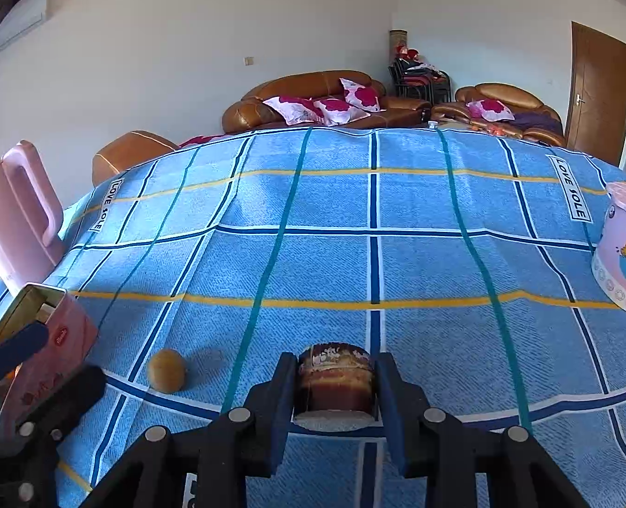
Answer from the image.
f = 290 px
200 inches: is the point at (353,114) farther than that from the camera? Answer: Nope
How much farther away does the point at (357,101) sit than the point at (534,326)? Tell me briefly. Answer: The point at (357,101) is farther by 94.1 inches.
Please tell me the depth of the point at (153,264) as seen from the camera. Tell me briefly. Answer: Its depth is about 9.9 inches.
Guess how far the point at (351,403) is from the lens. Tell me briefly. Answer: It's roughly 3.6 inches from the lens.
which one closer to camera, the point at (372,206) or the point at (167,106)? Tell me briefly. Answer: It looks like the point at (372,206) is nearer.
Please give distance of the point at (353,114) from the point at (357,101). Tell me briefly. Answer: roughly 14.5 inches
